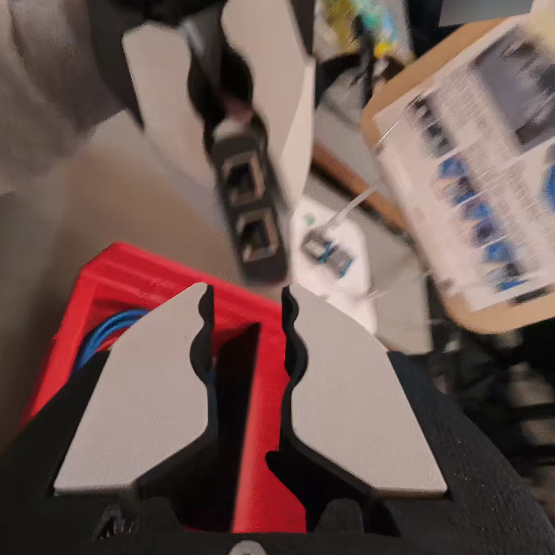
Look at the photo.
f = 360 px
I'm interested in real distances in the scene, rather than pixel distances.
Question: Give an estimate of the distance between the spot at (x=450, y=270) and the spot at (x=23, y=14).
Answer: I'd say 45.8 centimeters.

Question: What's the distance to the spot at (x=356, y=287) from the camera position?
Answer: About 62.2 centimeters.

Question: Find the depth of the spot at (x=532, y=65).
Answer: Depth: 43.6 centimeters.

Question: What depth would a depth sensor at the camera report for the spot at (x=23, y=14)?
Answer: 21.6 centimeters from the camera.

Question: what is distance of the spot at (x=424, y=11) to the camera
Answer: Maybe 175.6 centimeters.

